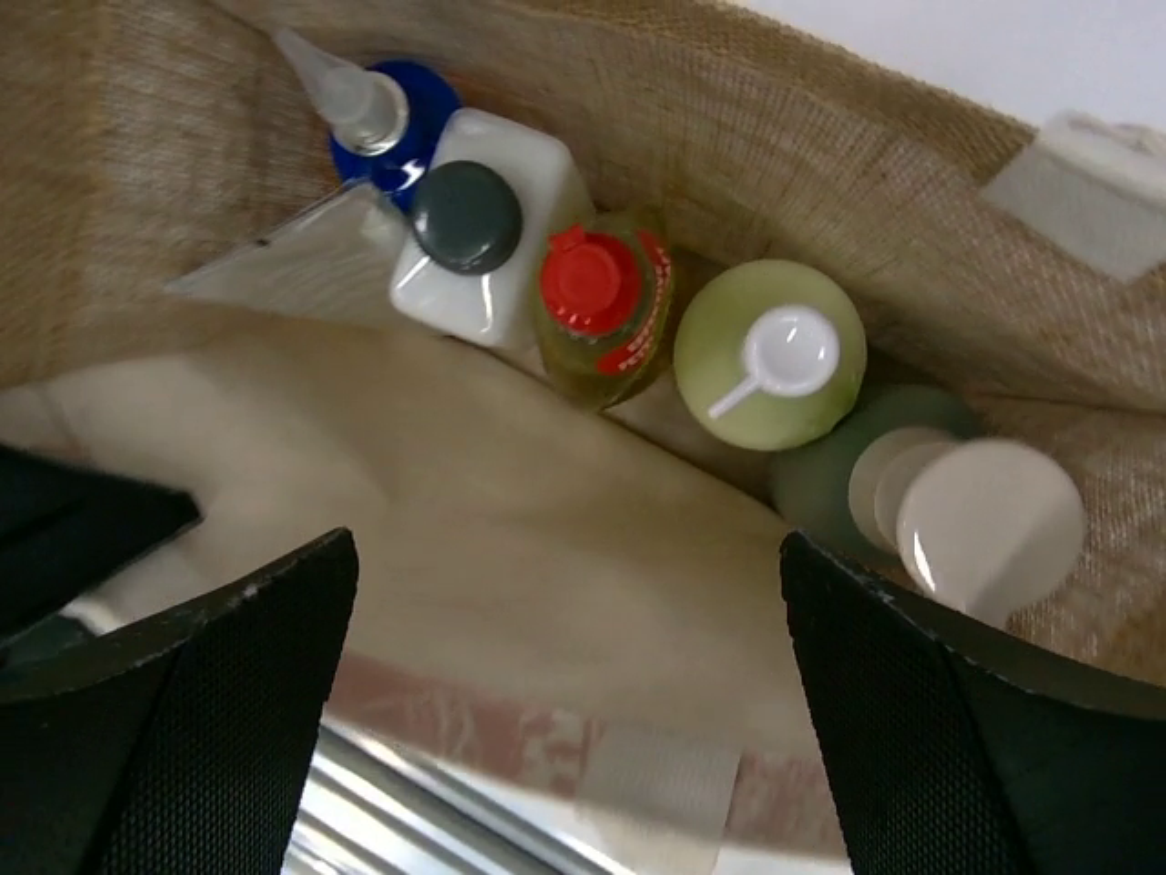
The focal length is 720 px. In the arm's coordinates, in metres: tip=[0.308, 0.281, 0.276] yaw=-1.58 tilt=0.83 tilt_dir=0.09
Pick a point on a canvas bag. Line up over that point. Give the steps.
Canvas bag: at (778, 146)
Going straight down, the gripper lands at: (617, 459)
Error right in the picture ~ 0.052 m
Error up in the picture ~ 0.101 m
Picture right, in the arm's axes = (cos(yaw), sin(yaw)) = (cos(-1.58), sin(-1.58)) = (-0.009, -1.000)
Picture up, in the arm's axes = (-sin(yaw), cos(yaw)) = (1.000, -0.009)
Move = error right * picture right + error up * picture up = 0.052 * (-0.009, -1.000) + 0.101 * (1.000, -0.009) = (0.101, -0.053) m
New position = tip + move = (0.308, 0.281) + (0.101, -0.053) = (0.409, 0.228) m
Distance to move = sqrt(0.101**2 + (-0.053)**2) = 0.114 m
Lined up to begin with (within 0.02 m)? 0.114 >= 0.02, so no
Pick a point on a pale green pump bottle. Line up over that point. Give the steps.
Pale green pump bottle: at (771, 338)
Going straight down, the gripper lands at: (617, 459)
Error right in the picture ~ 0.056 m
Error up in the picture ~ 0.051 m
Picture right, in the arm's axes = (cos(yaw), sin(yaw)) = (cos(-1.58), sin(-1.58)) = (-0.009, -1.000)
Picture up, in the arm's axes = (-sin(yaw), cos(yaw)) = (1.000, -0.009)
Move = error right * picture right + error up * picture up = 0.056 * (-0.009, -1.000) + 0.051 * (1.000, -0.009) = (0.050, -0.056) m
New position = tip + move = (0.308, 0.281) + (0.050, -0.056) = (0.358, 0.225) m
Distance to move = sqrt(0.050**2 + (-0.056)**2) = 0.075 m
Lined up to begin with (within 0.02 m)? 0.075 >= 0.02, so no
